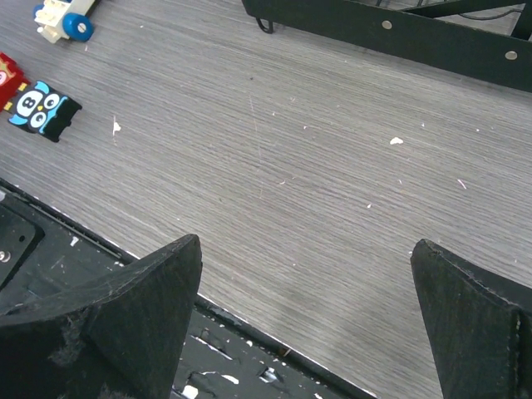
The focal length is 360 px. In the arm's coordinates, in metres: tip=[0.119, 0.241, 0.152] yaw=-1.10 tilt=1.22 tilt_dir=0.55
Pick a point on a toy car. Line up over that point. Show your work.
Toy car: pixel (61, 18)
Going straight down, the gripper lands at: (343, 286)
Error right in the image ≈ -0.295 m
Error up in the image ≈ 0.286 m
Image right, in the arm's axes = (cos(yaw), sin(yaw)) = (cos(-1.10), sin(-1.10)) = (0.454, -0.891)
Image up, in the arm's axes = (-sin(yaw), cos(yaw)) = (0.891, 0.454)
Move = error right × image right + error up × image up = -0.295 × (0.454, -0.891) + 0.286 × (0.891, 0.454) = (0.121, 0.393) m
Target = tip + move = (0.119, 0.241) + (0.121, 0.393) = (0.240, 0.634) m
Distance to move = √(0.121² + 0.393²) = 0.411 m
Lined up already (within 0.02 m)? 0.411 ≥ 0.02, so no
